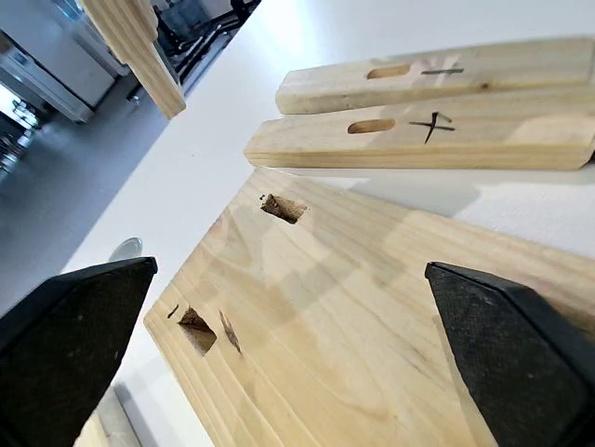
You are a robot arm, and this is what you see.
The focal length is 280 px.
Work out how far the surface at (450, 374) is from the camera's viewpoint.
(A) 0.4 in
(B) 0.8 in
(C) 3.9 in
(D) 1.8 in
C
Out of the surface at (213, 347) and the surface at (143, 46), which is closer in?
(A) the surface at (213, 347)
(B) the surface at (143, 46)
B
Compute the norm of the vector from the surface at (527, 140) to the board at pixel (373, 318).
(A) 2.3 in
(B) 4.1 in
B
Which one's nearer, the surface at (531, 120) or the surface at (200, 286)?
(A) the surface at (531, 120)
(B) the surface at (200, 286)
A
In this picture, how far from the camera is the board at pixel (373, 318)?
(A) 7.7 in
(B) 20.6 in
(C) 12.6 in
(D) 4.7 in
D
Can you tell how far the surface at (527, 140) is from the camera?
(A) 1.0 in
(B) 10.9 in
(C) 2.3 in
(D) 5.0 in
D
